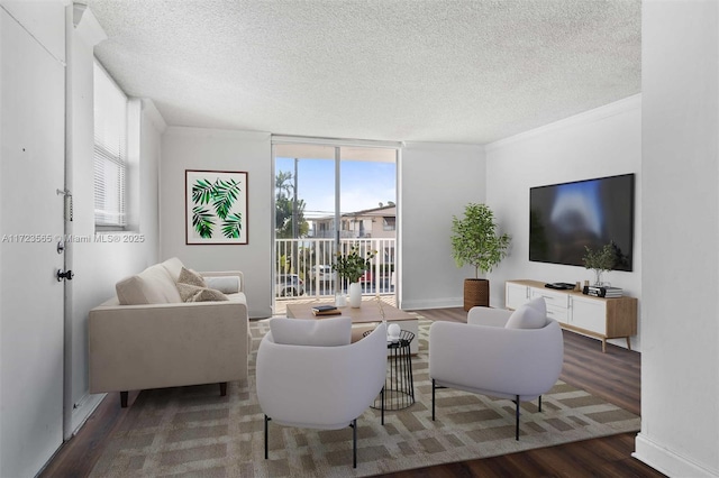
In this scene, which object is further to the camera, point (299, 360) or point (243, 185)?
point (243, 185)

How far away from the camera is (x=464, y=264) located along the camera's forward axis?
660 centimetres

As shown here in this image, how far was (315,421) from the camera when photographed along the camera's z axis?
209cm

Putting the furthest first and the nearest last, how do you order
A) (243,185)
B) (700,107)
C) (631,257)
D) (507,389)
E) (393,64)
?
(243,185) → (631,257) → (393,64) → (507,389) → (700,107)

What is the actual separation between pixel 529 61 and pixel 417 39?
1.02 metres

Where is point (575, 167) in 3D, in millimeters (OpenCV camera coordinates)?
(2584, -852, 5051)

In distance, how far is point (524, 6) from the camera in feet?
8.45

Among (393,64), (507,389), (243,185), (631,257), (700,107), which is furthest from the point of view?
(243,185)

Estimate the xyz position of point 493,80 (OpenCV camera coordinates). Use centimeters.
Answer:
(121, -143, 380)

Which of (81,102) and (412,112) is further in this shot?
(412,112)

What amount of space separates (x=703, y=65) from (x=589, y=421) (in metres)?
2.08

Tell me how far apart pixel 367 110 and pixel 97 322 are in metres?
3.36

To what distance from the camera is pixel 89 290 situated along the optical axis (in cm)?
286

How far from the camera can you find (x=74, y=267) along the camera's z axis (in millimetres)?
2580

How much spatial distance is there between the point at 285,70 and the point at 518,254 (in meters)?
4.14

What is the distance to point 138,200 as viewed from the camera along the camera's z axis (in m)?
4.29

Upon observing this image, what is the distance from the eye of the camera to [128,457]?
2246 mm

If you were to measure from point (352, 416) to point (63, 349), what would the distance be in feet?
5.64

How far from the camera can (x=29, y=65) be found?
6.64 ft

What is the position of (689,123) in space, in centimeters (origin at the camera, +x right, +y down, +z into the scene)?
(157, -55, 202)

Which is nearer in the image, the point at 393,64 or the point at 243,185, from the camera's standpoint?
the point at 393,64

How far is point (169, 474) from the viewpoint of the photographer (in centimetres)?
208

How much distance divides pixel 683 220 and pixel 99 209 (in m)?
4.00
